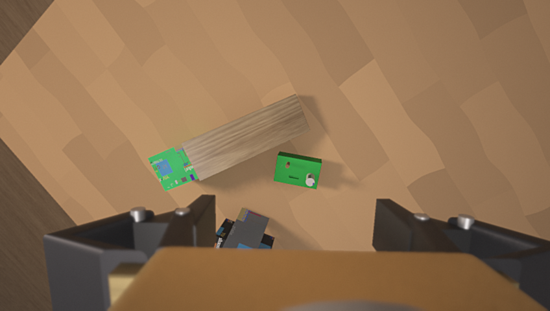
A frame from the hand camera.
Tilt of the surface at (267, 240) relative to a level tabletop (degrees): 90
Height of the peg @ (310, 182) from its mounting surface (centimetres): 2
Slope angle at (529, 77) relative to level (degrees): 0
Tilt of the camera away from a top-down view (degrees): 17
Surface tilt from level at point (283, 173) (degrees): 0
